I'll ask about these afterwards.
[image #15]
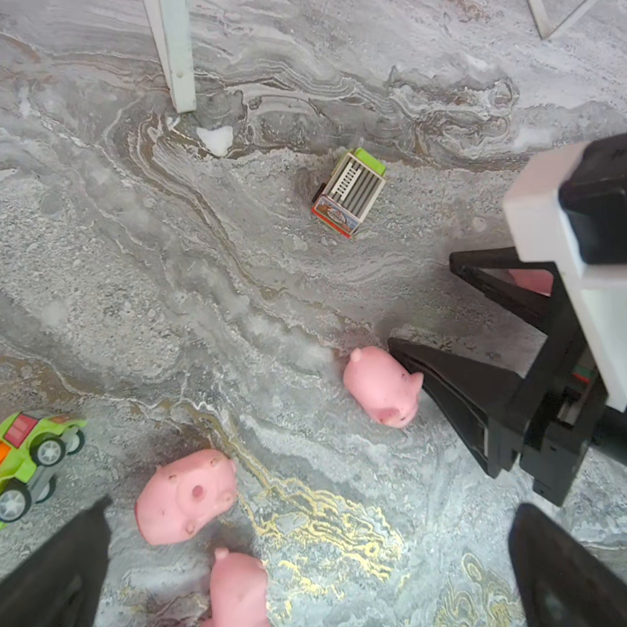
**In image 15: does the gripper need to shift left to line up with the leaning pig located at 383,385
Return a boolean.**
false

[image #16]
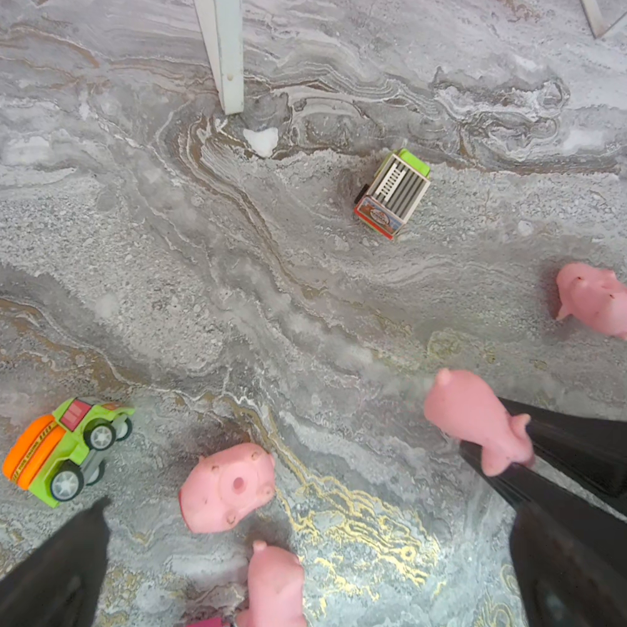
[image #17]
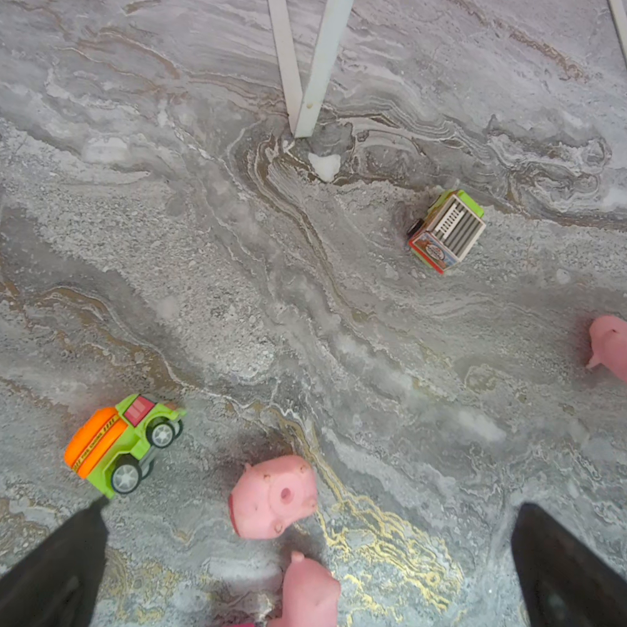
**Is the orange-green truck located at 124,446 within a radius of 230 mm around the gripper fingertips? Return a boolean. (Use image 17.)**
true

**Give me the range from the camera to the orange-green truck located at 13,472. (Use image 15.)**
Roughly 177 mm from the viewpoint.

